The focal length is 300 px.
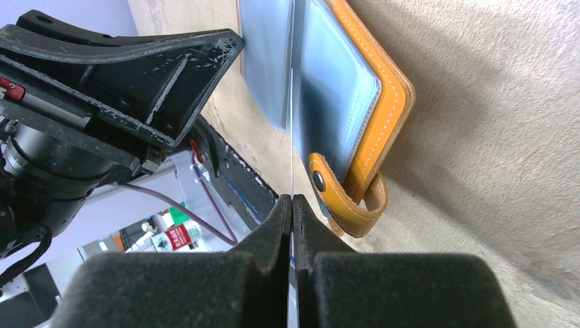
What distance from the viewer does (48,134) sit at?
6.85 inches

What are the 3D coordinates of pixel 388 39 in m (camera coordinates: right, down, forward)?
(0.038, -0.052, 0.120)

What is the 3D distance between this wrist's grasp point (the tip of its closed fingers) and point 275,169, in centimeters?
12.1

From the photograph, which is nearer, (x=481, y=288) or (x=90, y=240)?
(x=481, y=288)

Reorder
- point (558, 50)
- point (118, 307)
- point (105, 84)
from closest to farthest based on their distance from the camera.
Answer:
point (118, 307), point (558, 50), point (105, 84)

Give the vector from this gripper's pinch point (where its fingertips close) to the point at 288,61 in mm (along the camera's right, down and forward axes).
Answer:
(-2, -72, 7)

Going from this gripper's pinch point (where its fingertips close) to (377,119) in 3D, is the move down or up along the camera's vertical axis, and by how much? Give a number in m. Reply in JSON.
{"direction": "up", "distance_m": 0.033}

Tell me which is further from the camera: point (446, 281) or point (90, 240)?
point (90, 240)

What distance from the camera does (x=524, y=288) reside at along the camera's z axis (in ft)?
0.37

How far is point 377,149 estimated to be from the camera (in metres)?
0.11

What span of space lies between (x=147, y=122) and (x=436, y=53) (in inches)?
6.47

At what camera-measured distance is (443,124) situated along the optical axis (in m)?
0.12

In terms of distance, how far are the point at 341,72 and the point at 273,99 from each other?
0.08 meters

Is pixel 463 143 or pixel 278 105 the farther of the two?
pixel 278 105

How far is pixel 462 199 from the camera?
121mm

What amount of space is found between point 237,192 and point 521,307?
0.31 metres

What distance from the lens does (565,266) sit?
0.10 m

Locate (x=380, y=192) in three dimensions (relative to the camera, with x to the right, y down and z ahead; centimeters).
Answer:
(3.4, 0.9, 12.0)

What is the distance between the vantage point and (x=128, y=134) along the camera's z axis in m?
0.19

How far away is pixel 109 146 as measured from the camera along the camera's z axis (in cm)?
17.5

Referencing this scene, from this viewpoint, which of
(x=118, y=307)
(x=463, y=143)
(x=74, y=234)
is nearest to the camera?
(x=118, y=307)

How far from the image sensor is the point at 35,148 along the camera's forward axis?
0.582 ft

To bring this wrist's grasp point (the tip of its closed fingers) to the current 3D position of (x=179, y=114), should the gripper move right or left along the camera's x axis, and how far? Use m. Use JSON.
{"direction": "left", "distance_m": 0.076}

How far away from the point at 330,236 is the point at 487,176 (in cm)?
6.5

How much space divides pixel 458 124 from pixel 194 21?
0.27 meters

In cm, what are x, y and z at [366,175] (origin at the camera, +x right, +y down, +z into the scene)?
(2.8, 0.3, 11.7)

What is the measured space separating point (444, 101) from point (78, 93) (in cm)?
18.4
